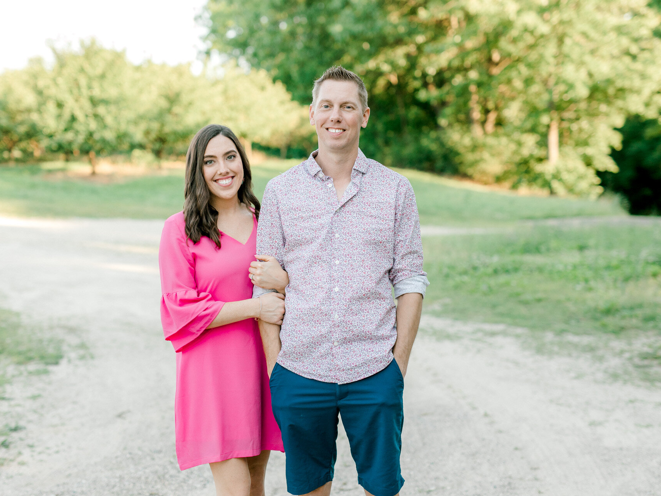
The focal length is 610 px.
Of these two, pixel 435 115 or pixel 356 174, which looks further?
pixel 435 115

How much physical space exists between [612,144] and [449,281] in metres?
22.6

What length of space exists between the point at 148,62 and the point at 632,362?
3347 cm

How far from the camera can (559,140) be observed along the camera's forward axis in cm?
3168

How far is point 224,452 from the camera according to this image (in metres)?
2.58

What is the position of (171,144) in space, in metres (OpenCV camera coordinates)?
(-9.39, -6.10, 35.43)

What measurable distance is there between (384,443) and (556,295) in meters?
7.39

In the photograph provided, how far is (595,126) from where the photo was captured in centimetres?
2932

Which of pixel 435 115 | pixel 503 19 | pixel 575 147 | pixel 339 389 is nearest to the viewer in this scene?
pixel 339 389

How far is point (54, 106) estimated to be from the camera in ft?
93.0

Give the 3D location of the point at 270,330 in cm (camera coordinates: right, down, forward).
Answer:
(-24, 34, 246)

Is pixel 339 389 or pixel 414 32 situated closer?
pixel 339 389

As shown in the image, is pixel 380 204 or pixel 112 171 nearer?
pixel 380 204

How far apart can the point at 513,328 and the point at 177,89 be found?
29.8 meters

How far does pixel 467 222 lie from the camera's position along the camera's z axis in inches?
799

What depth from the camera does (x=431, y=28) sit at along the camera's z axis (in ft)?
96.1

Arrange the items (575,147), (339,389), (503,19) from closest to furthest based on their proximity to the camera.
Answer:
(339,389) → (503,19) → (575,147)

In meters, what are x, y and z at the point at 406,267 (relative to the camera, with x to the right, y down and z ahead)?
(0.30, 0.08, 2.41)

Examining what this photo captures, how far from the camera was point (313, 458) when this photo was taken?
7.93 ft

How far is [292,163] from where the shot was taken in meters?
36.8

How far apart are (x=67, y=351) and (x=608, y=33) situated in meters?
26.5

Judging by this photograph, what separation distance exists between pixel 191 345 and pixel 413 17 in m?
29.1

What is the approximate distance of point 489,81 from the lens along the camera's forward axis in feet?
96.7
